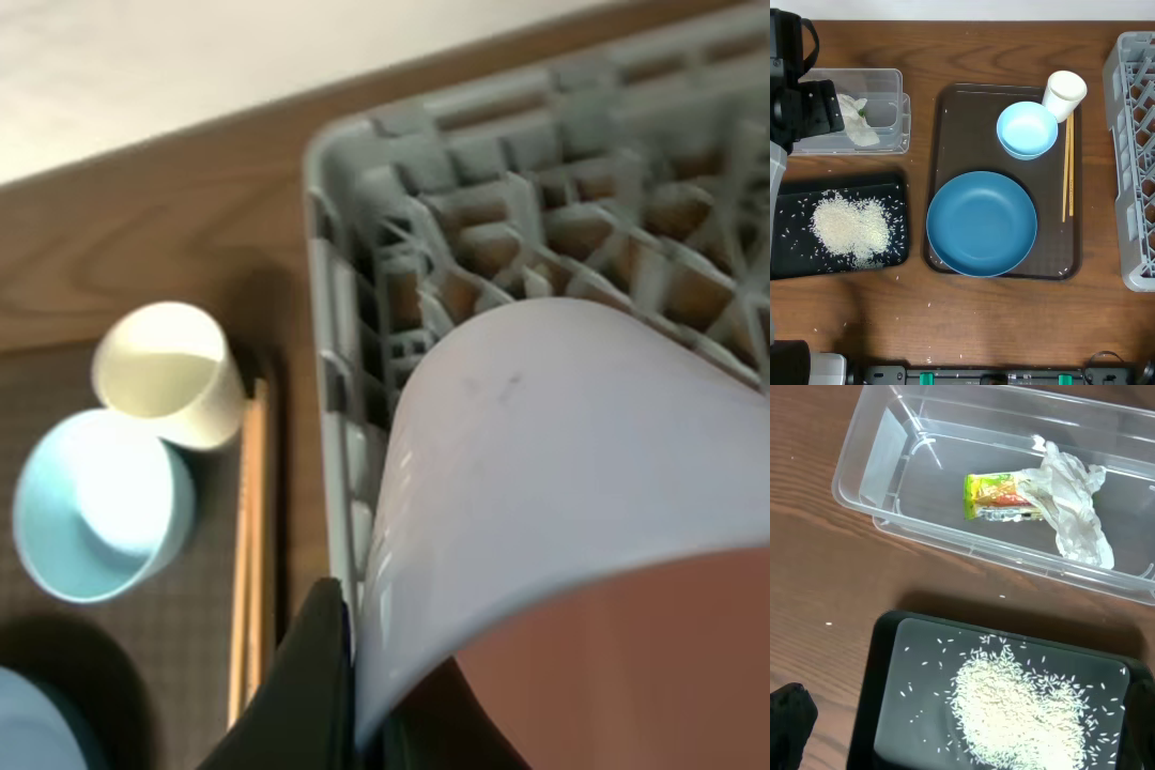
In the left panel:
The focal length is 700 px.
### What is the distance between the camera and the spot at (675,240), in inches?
Roughly 16 in.

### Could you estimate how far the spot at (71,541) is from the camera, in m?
It's roughly 0.46 m from the lens.

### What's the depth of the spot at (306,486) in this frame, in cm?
I'd say 44 cm.

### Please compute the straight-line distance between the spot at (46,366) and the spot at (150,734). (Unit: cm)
The distance is about 28 cm.

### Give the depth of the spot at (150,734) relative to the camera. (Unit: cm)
Roughly 43 cm.

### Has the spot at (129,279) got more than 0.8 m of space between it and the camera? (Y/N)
N.

